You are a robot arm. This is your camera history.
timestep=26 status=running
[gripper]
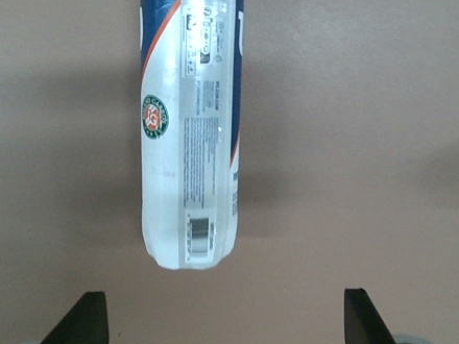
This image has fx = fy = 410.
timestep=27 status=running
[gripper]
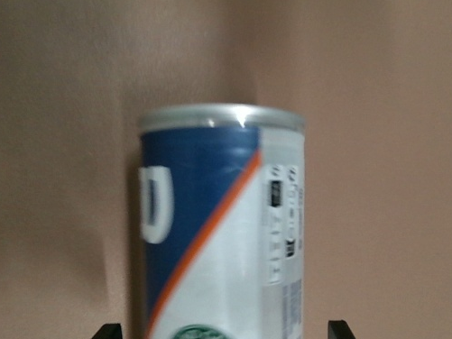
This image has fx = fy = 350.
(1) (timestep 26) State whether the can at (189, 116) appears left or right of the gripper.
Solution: left
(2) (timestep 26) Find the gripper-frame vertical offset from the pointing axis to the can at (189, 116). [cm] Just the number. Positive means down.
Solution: -6.9
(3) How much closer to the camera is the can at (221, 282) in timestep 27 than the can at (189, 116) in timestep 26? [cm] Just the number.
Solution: 14.2
